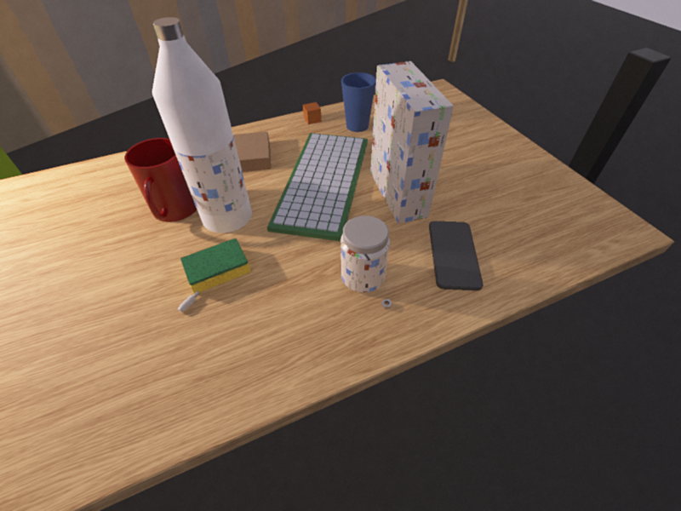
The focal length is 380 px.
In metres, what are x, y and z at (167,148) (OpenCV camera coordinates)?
(-0.298, -0.184, 0.655)

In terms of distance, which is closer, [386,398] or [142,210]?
[142,210]

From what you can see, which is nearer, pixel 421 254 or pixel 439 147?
pixel 439 147

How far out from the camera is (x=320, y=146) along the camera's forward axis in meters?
0.798

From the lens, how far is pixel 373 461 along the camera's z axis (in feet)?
4.035

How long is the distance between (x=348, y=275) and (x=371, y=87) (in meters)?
0.448

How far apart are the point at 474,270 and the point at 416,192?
154 millimetres

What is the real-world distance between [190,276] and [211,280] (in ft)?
0.100

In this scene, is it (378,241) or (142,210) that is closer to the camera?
(378,241)

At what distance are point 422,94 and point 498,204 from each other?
27.0 cm

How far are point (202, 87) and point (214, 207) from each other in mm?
188

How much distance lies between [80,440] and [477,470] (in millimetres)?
1167

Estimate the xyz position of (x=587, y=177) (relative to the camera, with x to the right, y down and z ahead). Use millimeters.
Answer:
(1330, -419, 2045)

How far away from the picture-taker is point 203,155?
539mm

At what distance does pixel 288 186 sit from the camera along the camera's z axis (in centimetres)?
71.6

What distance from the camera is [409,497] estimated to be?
1163 millimetres

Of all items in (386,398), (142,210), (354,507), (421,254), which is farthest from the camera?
(386,398)

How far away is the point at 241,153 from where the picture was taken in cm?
76.1

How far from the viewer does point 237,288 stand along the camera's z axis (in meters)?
0.577

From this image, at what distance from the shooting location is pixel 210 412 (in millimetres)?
456

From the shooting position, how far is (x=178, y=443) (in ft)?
1.423

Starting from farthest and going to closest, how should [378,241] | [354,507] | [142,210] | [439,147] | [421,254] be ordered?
[354,507] → [142,210] → [421,254] → [439,147] → [378,241]

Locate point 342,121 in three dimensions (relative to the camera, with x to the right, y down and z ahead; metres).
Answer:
(0.005, -0.316, 0.895)
